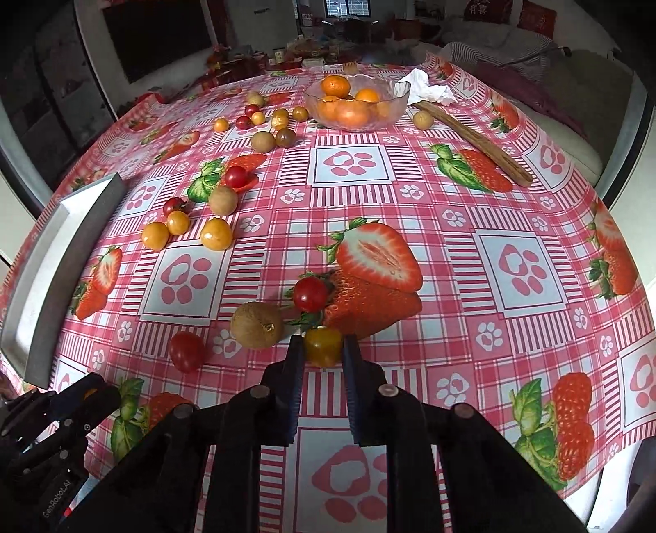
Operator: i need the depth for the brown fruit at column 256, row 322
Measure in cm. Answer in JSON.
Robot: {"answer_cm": 12.3}
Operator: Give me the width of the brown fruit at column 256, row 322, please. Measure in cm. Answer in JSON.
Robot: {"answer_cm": 2.8}
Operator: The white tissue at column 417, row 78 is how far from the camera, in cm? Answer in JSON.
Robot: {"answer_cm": 25.9}
